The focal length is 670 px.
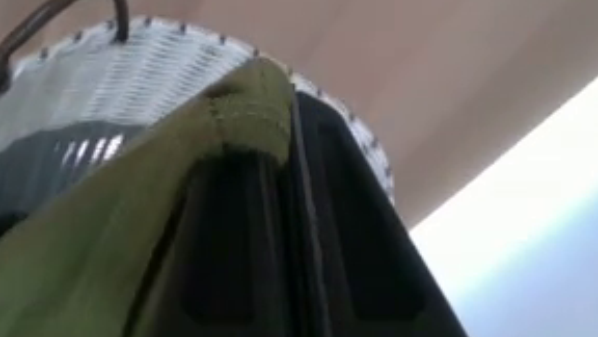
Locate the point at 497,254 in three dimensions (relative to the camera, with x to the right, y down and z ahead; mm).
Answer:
(262, 115, 939)

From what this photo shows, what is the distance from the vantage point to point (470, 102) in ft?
3.29

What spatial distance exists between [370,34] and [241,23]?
0.585 ft

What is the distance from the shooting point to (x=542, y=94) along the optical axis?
0.91 meters

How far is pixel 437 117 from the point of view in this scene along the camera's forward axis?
1013 millimetres

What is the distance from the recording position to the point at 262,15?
90.7 centimetres

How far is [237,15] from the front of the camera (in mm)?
907

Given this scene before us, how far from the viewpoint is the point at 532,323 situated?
0.87 meters

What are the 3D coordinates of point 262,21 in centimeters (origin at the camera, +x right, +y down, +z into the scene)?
(-5.0, -19.8, 91.3)

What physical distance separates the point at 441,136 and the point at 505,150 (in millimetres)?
99

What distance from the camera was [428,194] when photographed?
1.05 metres

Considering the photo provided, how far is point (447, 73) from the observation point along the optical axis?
3.274 feet

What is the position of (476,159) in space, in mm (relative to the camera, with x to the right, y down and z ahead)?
(246, -13, 977)

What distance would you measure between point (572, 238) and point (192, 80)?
511 millimetres

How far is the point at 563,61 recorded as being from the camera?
0.90m
